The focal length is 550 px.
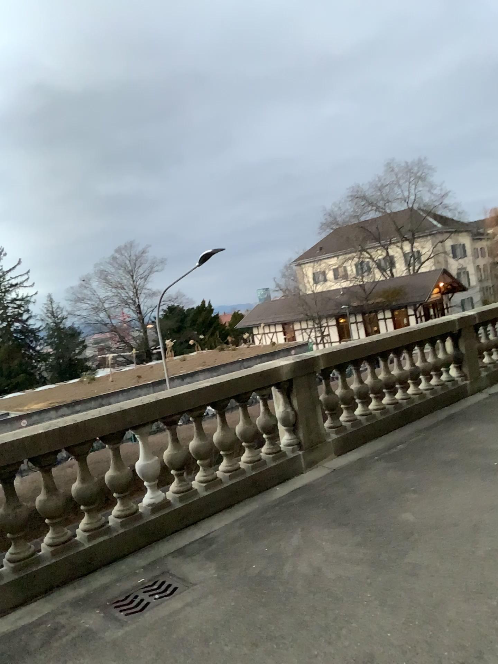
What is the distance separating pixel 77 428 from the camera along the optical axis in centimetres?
390

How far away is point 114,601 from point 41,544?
2.32 ft

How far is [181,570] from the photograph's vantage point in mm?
3639

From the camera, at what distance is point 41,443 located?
3.72 m

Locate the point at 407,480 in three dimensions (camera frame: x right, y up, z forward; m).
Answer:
(1.30, -1.26, 4.47)

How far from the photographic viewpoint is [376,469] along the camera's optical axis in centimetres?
489

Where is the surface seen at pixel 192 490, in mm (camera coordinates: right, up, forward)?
(-462, -1369, 4543)

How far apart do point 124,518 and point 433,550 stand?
220 cm

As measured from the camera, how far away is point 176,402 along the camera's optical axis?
443 centimetres

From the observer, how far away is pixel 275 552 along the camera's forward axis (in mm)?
3629

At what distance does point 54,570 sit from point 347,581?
196 cm

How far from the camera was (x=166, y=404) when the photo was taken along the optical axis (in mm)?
4367

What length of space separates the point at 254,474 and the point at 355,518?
1263 millimetres

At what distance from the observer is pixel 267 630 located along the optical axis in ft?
8.95

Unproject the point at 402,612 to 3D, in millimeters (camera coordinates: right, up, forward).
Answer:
(744, -1387, 2650)

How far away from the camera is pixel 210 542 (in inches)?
158
